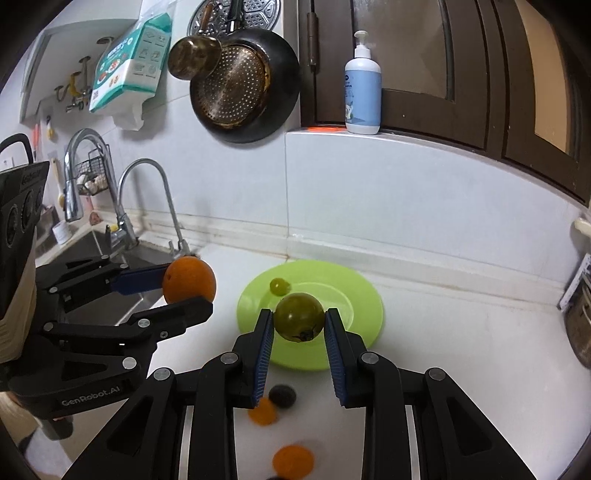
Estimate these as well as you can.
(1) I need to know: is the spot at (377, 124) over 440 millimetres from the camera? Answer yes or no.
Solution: No.
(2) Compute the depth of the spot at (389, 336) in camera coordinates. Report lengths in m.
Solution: 0.300
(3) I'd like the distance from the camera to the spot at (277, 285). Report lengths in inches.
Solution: 14.3
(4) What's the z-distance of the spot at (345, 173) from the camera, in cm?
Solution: 35.6
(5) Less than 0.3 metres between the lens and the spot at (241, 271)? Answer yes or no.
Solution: No.
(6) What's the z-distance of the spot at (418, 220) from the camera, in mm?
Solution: 352
